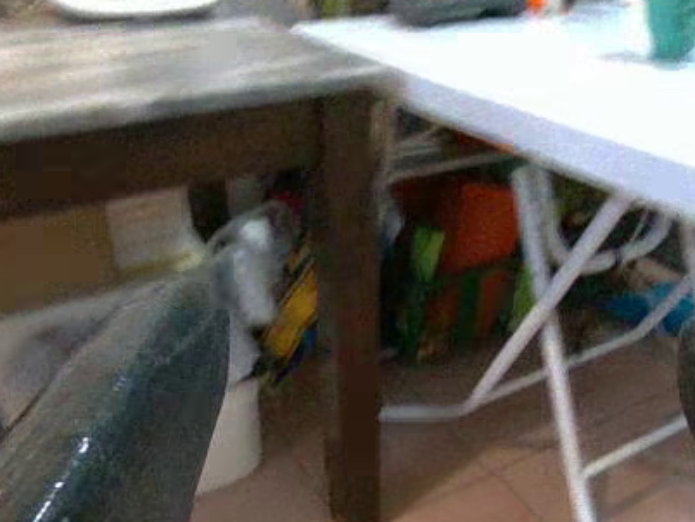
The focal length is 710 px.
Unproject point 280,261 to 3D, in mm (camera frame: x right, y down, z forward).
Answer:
(-110, 2, 1212)

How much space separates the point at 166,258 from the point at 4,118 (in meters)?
0.652

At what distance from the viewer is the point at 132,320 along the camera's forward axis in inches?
3.30

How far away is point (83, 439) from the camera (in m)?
0.065

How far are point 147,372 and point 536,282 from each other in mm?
924

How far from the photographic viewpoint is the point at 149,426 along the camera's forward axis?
0.241 feet

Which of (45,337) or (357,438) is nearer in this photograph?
(357,438)

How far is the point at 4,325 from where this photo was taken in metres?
1.106

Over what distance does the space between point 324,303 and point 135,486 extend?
0.815 metres

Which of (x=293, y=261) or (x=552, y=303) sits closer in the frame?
(x=552, y=303)

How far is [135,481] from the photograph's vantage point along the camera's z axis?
70 millimetres

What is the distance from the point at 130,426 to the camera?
69mm

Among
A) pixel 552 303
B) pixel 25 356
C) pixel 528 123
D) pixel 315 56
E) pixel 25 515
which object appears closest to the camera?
pixel 25 515

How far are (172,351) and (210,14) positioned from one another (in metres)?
1.042

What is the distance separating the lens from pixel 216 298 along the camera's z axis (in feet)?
0.321

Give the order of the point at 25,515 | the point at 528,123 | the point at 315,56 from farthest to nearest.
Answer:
the point at 315,56
the point at 528,123
the point at 25,515

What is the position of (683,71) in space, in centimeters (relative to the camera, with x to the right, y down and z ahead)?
(35.4, -19.9, 71.1)

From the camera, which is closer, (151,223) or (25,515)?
(25,515)

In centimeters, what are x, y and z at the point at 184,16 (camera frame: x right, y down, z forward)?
(-22.8, -34.5, 102.2)

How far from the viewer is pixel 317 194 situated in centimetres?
81.6

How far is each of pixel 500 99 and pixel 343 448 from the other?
550 mm

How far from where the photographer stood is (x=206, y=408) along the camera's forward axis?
9.4 centimetres

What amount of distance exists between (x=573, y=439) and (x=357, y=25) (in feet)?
2.135
